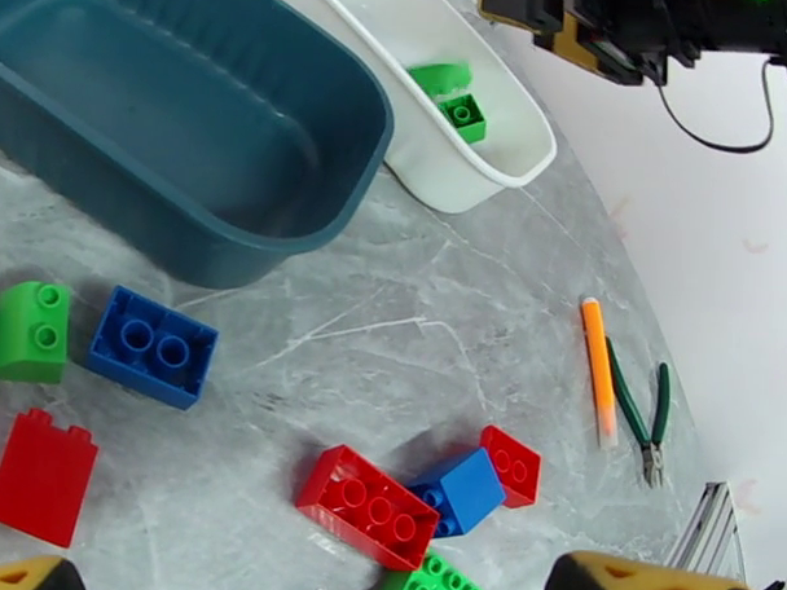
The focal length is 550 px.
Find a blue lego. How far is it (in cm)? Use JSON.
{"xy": [155, 351], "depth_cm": 20.9}
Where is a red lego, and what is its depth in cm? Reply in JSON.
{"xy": [360, 503], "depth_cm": 23.1}
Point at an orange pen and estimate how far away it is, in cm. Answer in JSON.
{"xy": [590, 307], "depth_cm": 42.5}
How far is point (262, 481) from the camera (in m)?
0.234
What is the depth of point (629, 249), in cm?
58.7
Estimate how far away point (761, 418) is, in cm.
48.1
